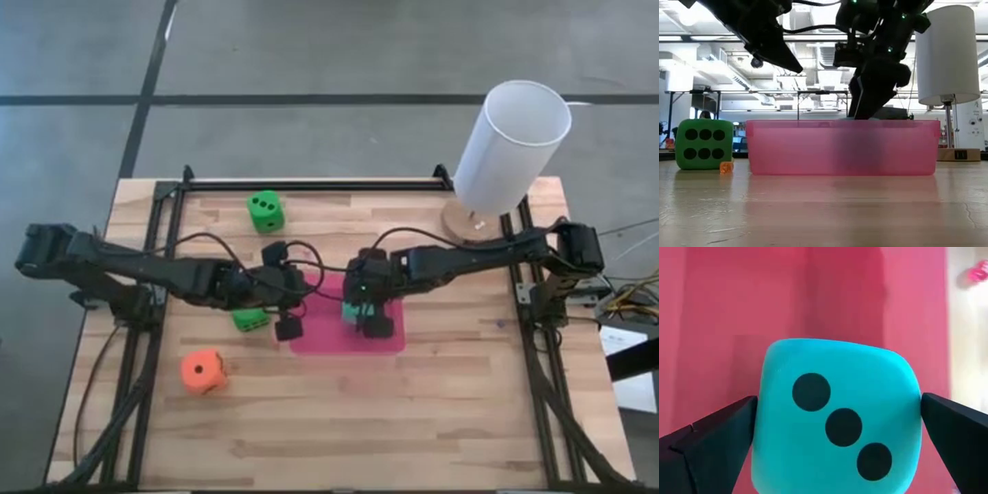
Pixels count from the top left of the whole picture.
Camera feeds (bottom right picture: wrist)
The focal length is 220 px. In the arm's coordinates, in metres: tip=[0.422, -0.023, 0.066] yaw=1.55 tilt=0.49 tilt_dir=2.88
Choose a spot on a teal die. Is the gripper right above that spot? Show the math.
Teal die: at (838, 419)
Where the gripper would land: (845, 407)
Gap right in the image ≈ -0.005 m
Gap up in the image ≈ -0.005 m
Image right, in the arm's axes = (cos(yaw), sin(yaw)) = (cos(1.55), sin(1.55)) = (0.021, 1.000)
Image up, in the arm's axes = (-sin(yaw), cos(yaw)) = (-1.000, 0.021)
Move = gap right * image right + gap up * image up = -0.005 * (0.021, 1.000) + (-0.005) * (-1.000, 0.021) = (0.005, -0.005) m
Target = tip + move = (0.422, -0.023) + (0.005, -0.005) = (0.427, -0.028) m
Distance to move = sqrt(0.005^2 + (-0.005)^2) = 0.007 m
Lined up (within 0.02 m)? 0.007 < 0.02, so yes
